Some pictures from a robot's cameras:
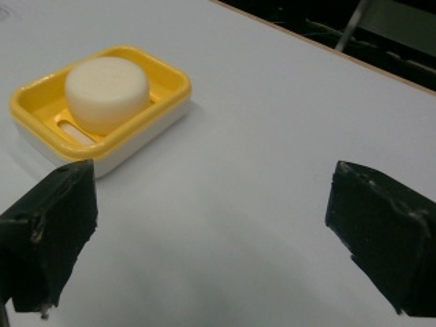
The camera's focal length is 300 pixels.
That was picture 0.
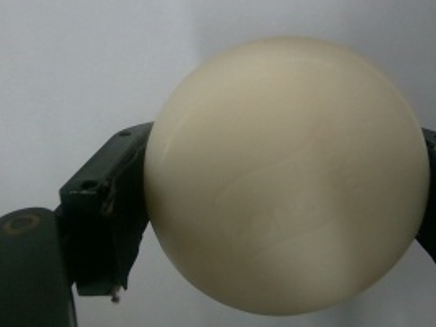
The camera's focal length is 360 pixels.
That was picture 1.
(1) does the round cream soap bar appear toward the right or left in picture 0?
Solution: left
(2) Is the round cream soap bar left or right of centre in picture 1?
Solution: right
